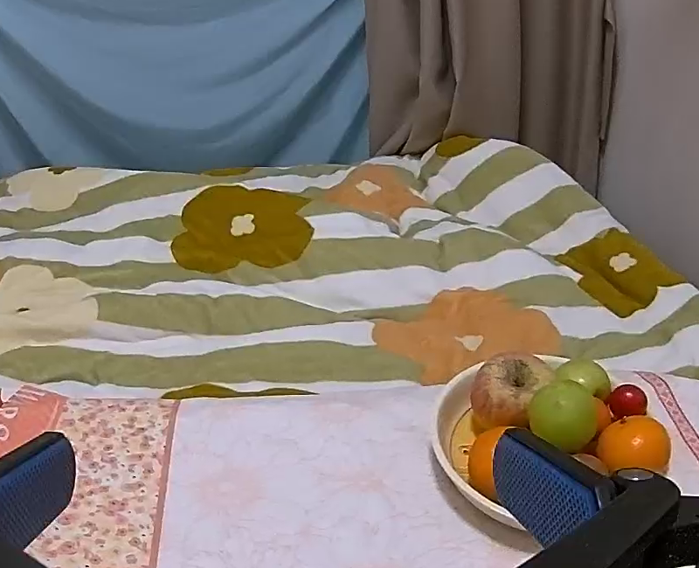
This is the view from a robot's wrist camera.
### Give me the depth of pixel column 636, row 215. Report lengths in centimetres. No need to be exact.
Around 153 cm

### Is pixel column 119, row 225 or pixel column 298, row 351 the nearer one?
Pixel column 298, row 351

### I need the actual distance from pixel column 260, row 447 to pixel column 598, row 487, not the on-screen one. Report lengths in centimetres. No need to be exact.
Around 45 cm

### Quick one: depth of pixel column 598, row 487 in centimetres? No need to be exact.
Around 10 cm

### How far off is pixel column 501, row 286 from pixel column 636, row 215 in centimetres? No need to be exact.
Around 70 cm

